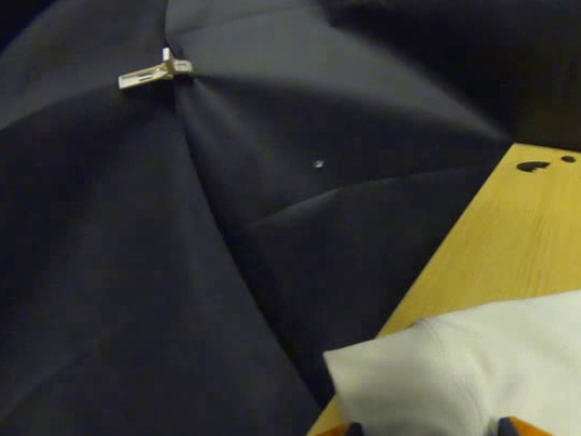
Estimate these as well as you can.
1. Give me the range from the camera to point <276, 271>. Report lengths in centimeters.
47.8 centimeters
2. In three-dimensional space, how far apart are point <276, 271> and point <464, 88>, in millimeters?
385 millimeters
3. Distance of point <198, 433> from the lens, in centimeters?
36.8 centimeters
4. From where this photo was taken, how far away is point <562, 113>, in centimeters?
34.4 centimeters
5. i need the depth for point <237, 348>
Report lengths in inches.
17.1 inches
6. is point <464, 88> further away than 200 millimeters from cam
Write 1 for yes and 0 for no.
1
